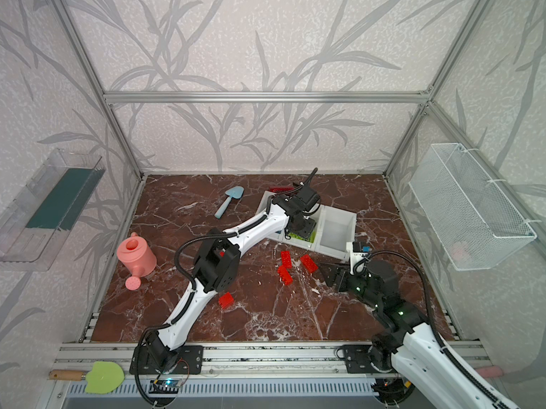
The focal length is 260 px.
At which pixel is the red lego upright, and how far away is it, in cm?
(286, 262), 92.9 cm
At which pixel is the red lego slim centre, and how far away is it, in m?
(284, 274), 0.894 m
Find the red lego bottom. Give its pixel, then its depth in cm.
(226, 300), 84.0 cm
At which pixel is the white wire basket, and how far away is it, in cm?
(460, 222), 81.5 cm
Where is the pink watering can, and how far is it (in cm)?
(134, 251), 85.0 cm
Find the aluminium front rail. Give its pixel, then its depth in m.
(237, 359), 0.764 m
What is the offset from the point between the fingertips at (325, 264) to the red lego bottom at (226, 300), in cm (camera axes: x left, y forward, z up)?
31.0, 2.2, -12.0
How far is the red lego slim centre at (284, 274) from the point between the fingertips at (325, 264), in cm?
15.0
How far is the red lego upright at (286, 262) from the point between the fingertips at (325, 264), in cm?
15.5
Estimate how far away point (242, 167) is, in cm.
124.9
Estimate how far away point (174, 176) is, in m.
1.229
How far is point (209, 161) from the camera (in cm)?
122.6
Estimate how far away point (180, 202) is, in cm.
112.6
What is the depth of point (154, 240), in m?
1.007
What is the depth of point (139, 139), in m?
1.123
